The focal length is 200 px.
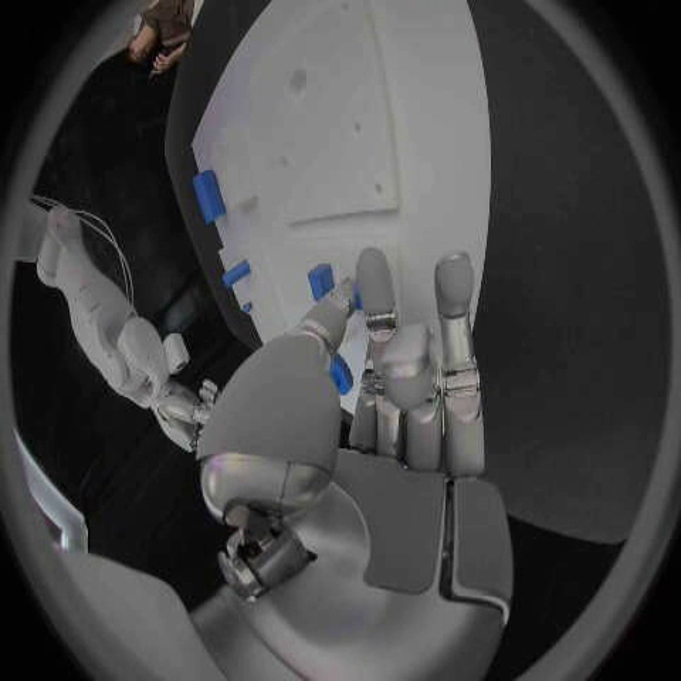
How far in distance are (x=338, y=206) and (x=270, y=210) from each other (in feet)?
0.290

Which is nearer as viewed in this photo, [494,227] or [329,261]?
[494,227]

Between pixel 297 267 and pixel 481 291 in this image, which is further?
pixel 297 267

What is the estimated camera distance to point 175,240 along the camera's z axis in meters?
0.619

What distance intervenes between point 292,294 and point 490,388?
21.8 centimetres

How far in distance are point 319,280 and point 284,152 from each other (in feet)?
0.297

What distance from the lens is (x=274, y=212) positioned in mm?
166

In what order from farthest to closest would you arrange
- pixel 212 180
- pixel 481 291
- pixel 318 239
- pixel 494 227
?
pixel 212 180 → pixel 318 239 → pixel 481 291 → pixel 494 227

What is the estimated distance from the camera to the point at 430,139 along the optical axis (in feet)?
0.230

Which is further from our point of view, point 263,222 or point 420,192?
point 263,222

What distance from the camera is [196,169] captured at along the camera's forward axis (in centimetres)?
23.2

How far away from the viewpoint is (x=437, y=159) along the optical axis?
0.242 feet

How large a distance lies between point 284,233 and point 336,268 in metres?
0.066

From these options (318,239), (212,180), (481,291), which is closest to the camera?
(481,291)

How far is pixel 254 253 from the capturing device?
0.769 feet

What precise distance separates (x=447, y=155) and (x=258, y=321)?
0.372 m

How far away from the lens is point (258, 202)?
0.173 metres

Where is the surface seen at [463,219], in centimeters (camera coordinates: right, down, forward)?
(6.5, -5.2, 8.2)

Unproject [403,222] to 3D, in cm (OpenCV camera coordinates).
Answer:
(3.8, -5.7, 10.5)

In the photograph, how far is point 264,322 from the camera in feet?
1.151

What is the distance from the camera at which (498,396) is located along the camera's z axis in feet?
0.398

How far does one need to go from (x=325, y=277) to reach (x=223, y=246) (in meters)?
0.275

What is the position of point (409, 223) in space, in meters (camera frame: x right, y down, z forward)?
(0.041, -0.056, 0.103)
